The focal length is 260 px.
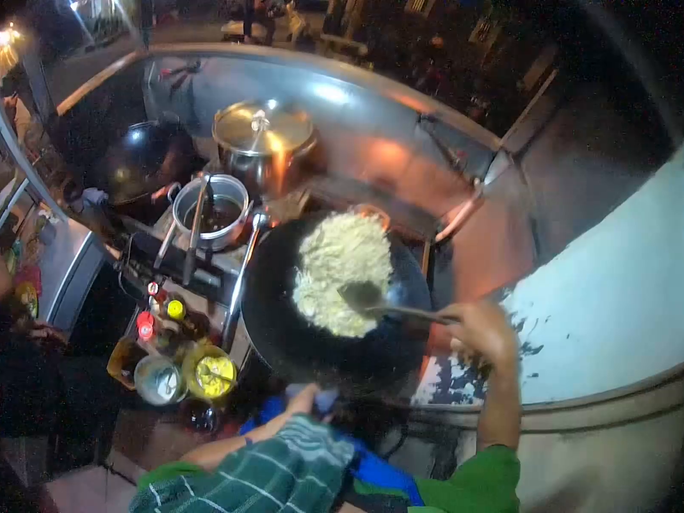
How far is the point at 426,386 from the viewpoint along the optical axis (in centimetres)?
64.1

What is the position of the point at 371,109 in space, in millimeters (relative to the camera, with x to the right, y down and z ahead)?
(105, -501, 795)

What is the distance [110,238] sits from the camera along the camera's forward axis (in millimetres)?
713

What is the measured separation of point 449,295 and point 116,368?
114.1 centimetres

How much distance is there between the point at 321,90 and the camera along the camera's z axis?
0.786 metres

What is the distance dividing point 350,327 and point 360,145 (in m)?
0.599

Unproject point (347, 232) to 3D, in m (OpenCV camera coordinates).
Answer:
(0.015, -0.064, 0.684)

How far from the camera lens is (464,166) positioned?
2.706 ft

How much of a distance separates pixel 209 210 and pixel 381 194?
2.008 ft

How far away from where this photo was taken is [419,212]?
3.263 ft

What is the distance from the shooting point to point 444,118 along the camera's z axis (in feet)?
2.553

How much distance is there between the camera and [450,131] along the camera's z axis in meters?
0.789

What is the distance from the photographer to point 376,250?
2.287 ft

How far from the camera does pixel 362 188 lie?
944 mm

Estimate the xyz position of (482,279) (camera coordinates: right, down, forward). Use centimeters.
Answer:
(51.3, 8.0, 85.8)

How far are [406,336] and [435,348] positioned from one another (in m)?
0.092

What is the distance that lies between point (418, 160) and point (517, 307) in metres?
0.616

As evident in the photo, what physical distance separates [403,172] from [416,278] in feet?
1.372
